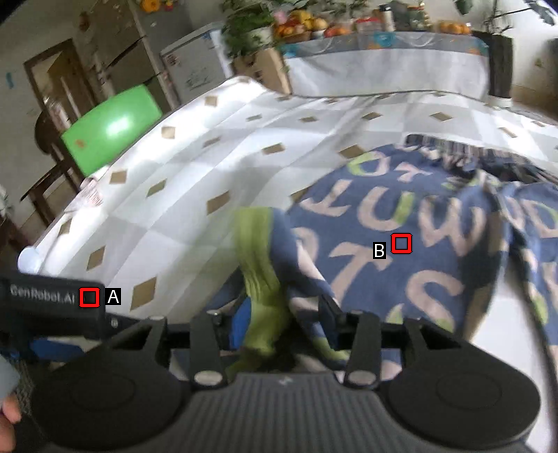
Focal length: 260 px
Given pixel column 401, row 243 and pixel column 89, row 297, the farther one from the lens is pixel column 401, row 243.
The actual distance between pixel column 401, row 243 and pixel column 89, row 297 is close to 235 mm.
